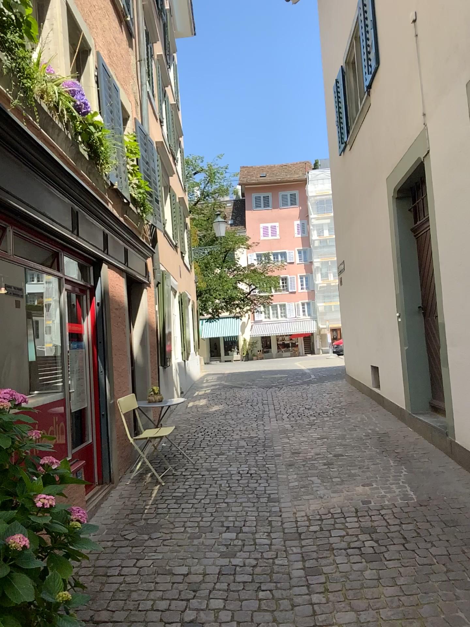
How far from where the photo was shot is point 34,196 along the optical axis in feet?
11.3

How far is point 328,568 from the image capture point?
10.1 ft

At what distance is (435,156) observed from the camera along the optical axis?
15.7ft

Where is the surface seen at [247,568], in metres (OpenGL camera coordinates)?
(0.07, -1.55, -3.15)

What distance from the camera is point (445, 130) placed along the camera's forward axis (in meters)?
4.54

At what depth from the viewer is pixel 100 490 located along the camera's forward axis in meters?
4.57

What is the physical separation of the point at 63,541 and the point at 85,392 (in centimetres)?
263

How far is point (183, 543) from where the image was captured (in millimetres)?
3521

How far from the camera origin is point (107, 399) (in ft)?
16.4

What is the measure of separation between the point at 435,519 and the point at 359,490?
0.80 meters

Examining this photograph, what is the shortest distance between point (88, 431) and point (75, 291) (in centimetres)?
128

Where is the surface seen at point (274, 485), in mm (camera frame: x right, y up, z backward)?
(339, -1536, -4633)

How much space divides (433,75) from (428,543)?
151 inches

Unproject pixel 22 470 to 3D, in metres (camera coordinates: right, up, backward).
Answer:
(-0.82, -0.61, -2.01)

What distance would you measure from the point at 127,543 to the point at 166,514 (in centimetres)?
54

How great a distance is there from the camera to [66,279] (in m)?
4.21

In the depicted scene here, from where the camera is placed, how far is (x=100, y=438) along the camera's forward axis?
483 centimetres
